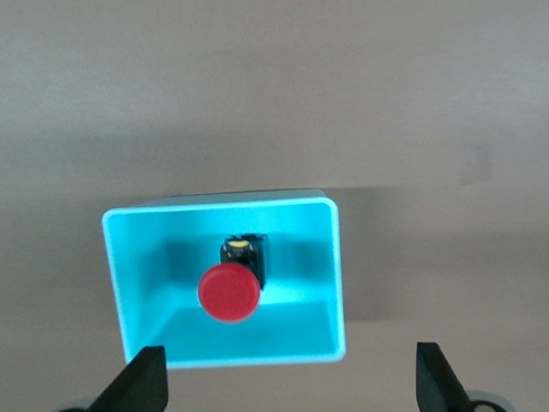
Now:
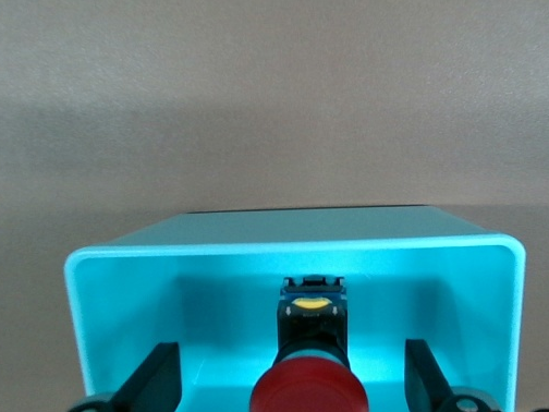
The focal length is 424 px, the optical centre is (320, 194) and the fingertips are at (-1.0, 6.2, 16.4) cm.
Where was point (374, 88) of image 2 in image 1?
[278, 117]
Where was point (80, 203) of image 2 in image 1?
[104, 192]
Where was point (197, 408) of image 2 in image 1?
[179, 318]
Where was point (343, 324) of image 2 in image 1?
[257, 258]
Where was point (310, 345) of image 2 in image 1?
[233, 262]
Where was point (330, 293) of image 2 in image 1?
[252, 240]
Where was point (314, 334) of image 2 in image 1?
[237, 258]
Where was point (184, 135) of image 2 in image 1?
[166, 149]
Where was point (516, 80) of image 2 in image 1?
[362, 110]
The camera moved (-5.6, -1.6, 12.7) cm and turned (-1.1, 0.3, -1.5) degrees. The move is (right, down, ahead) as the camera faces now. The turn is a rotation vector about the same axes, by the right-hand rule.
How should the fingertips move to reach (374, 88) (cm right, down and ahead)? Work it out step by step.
Match in image 1: (278, 117)
Lens distortion: small
Without the rotation = (278, 117) rotated by (1.1, -0.3, 1.5) degrees = (278, 107)
Shift in x = 278 - 374 = -96 px
Pixels from centre = 278 - 320 = -42 px
Depth = (focal length * move right - pixels from centre * move ahead) / shift = (424 * (-5.6) - (-42) * 12.7) / (-96) = (-2374.4 - (-533.4)) / (-96) = -1841 / (-96) = 19.2 cm
Right of the camera = (x - centre x) * depth / focal length = (374 - 320) * 19.2 / 424 = 2.4 cm
Down from the camera = (y - centre y) * depth / focal length = (88 - 194) * 19.2 / 424 = -4.8 cm
Offset = (right, down, depth) - fingertips = (2.4, -4.8, 19.2) - (-1.0, 6.2, 16.4) = (3.4, -11.0, 2.8) cm
Would closing now pinch that exact spot? no
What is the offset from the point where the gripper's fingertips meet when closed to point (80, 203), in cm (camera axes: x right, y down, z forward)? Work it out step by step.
Match in image 1: (104, 192)
Lens distortion: small
Without the rotation = (104, 192) rotated by (1.1, -0.3, 1.5) degrees = (101, 178)
Shift in y = 178 - 203 = -25 px
Pixels from centre = 178 - 194 = -16 px
Depth = (focal length * move down - pixels from centre * move ahead) / shift = (424 * (-1.6) - (-16) * 12.7) / (-25) = (-678.4 - (-203.2)) / (-25) = -475.2 / (-25) = 19.0 cm
Right of the camera = (x - centre x) * depth / focal length = (80 - 320) * 19.0 / 424 = -10.8 cm
Down from the camera = (y - centre y) * depth / focal length = (203 - 194) * 19.0 / 424 = 0.4 cm
Offset = (right, down, depth) - fingertips = (-10.8, 0.4, 19.0) - (-1.0, 6.2, 16.4) = (-9.8, -5.8, 2.6) cm
Would closing now pinch that exact spot? no
